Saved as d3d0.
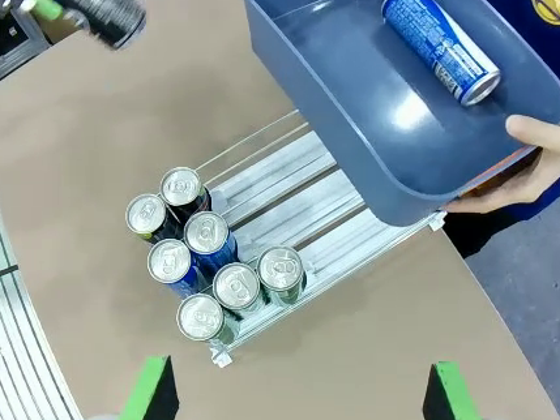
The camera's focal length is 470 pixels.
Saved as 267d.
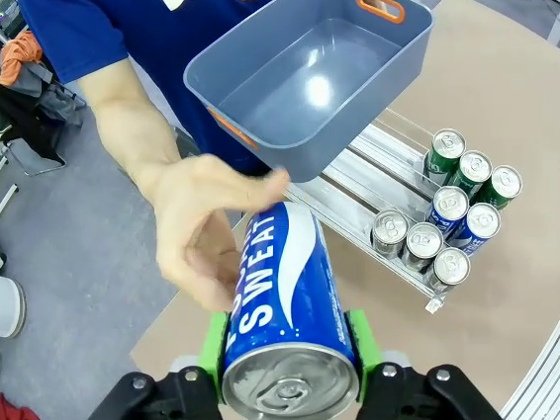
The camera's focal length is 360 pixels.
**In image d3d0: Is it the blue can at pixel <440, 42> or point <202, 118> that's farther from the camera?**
point <202, 118>

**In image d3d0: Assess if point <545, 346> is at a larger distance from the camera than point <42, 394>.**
yes

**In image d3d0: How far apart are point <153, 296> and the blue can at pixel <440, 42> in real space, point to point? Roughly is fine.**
50 centimeters

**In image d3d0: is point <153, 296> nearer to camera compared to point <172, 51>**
yes

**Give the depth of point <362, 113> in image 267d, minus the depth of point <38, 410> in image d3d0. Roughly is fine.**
-36 centimeters

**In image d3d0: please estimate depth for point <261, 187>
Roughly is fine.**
70 centimeters

